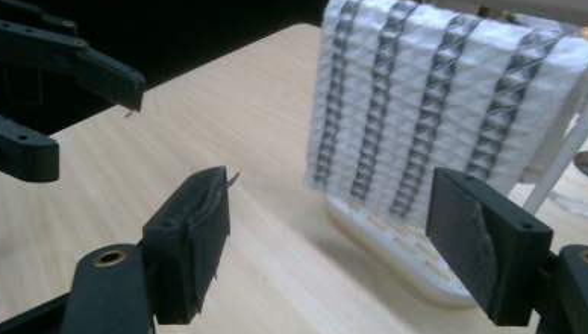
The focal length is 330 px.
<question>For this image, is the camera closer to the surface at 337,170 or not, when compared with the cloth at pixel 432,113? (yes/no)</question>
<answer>No</answer>
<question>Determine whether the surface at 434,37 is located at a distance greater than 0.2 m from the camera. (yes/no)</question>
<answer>No</answer>
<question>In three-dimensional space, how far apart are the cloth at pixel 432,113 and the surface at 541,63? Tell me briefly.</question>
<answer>Just about 0.06 m.</answer>
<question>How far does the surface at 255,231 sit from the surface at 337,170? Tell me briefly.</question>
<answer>Straight line: 0.11 m.</answer>
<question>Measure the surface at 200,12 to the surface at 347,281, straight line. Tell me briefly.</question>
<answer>Roughly 1.11 m in a straight line.</answer>
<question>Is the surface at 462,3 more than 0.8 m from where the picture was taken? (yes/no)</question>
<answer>Yes</answer>
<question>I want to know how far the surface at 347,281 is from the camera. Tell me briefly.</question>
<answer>Somewhere near 0.28 m.</answer>
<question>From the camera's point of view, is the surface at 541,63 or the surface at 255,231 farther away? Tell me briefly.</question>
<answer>The surface at 255,231 is the farther one.</answer>
